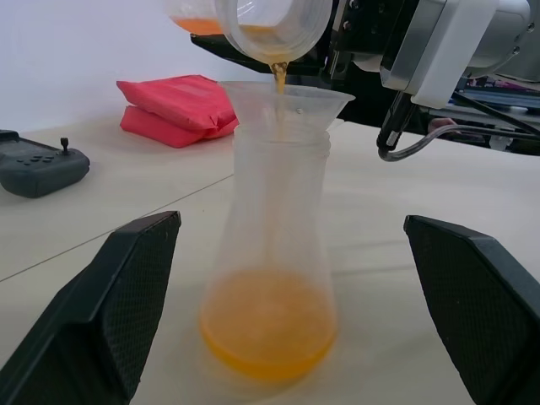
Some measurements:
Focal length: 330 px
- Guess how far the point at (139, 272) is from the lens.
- 6.9 centimeters.
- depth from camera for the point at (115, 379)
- 6.3 centimeters.
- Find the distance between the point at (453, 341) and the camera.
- 7.5 centimeters.
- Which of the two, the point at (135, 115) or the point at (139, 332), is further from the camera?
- The point at (135, 115).
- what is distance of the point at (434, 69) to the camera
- 13.5 centimeters.
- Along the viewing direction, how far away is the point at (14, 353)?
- 5.3 centimeters.
